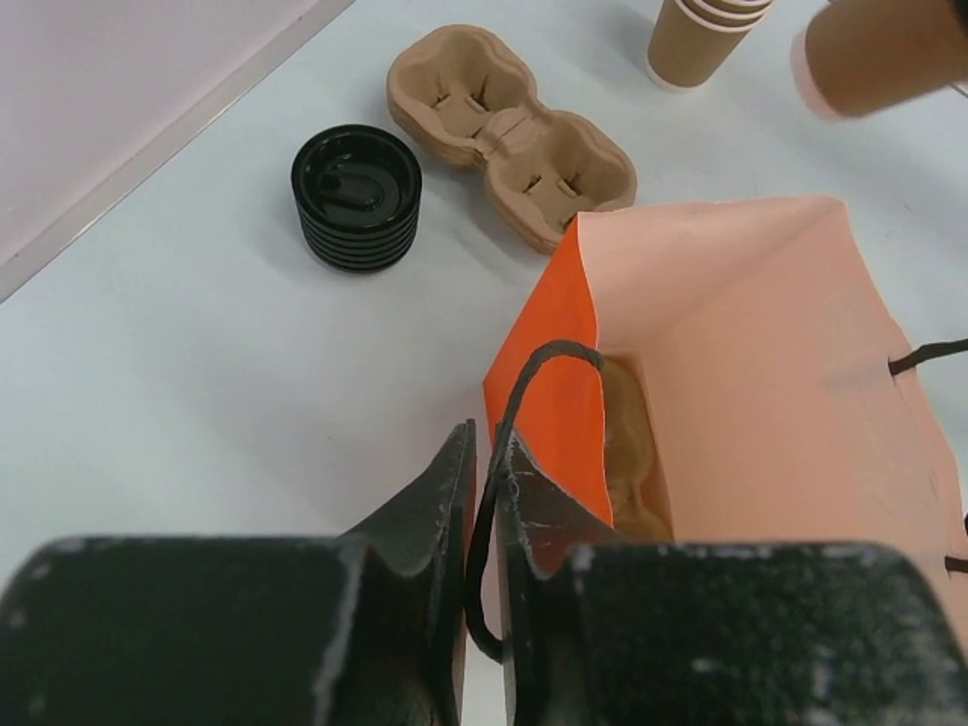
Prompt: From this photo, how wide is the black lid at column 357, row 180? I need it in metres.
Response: Around 0.086 m across.

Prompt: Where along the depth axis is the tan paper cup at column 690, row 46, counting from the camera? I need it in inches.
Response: The depth is 19.7 in.

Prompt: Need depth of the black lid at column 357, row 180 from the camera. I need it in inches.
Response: Estimated at 17.0 in.

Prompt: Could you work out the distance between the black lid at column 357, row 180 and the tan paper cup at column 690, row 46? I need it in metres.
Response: Around 0.310 m.

